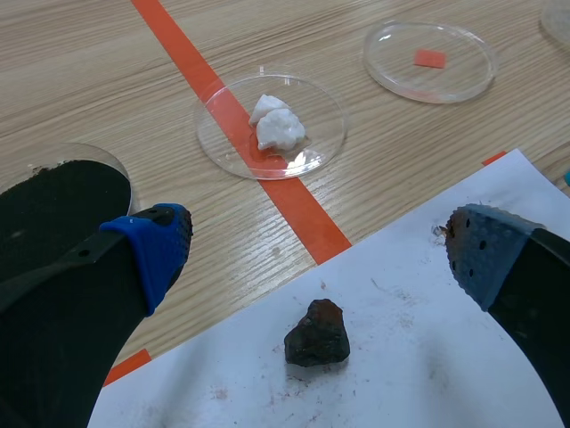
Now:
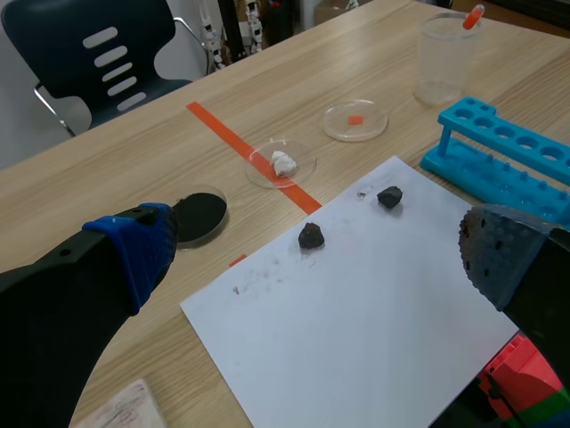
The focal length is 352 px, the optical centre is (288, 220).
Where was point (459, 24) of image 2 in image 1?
out of view
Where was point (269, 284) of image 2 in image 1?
out of view
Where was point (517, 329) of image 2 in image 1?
out of view
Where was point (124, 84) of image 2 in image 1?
out of view
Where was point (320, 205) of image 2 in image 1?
[346, 242]
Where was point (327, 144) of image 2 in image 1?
[372, 99]
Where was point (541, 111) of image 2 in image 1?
out of view
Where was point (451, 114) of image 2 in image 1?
out of view
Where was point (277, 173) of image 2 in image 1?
[261, 145]
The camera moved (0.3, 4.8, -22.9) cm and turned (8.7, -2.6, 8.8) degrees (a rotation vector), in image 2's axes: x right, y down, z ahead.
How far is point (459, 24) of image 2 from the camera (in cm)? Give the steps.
In image 1: out of view, so can't triangulate
Depth by eye ≈ 46.5 cm
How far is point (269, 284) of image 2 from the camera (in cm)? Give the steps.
In image 1: out of view, so can't triangulate
Depth by eye ≈ 33.8 cm
